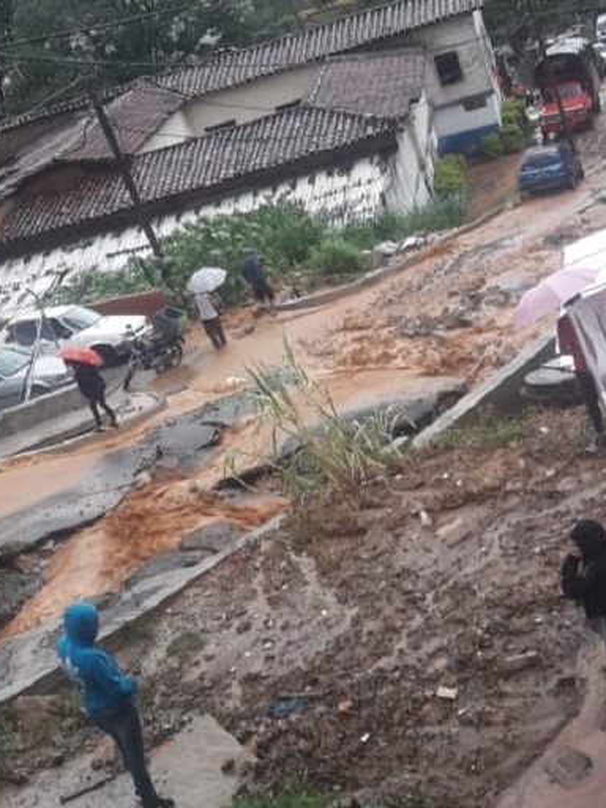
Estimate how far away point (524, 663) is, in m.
8.219
